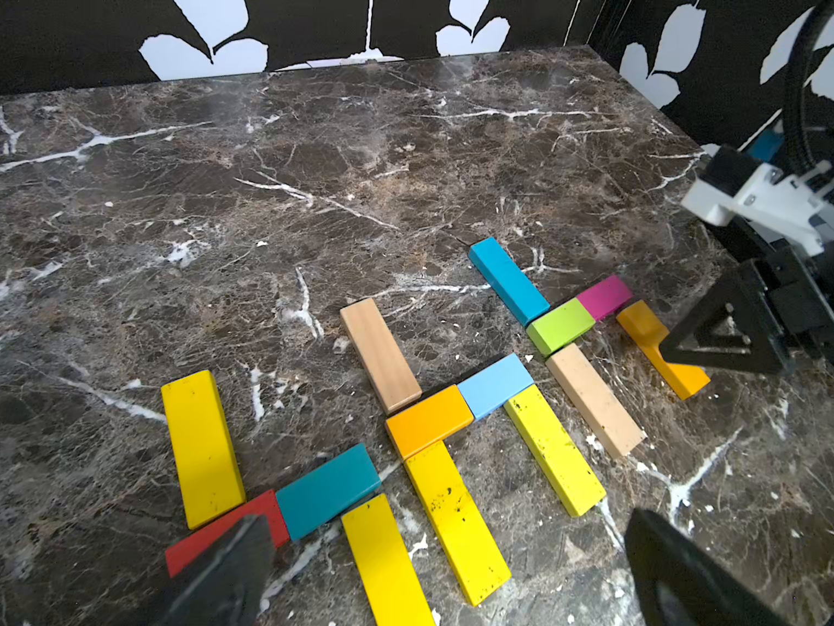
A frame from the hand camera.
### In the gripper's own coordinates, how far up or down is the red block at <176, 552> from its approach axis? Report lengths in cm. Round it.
11 down

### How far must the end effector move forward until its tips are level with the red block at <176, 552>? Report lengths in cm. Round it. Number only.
7

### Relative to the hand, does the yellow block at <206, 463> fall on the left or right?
left

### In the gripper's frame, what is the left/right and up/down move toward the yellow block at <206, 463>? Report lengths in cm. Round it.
15 left and 9 down

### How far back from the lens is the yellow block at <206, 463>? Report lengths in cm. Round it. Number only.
23

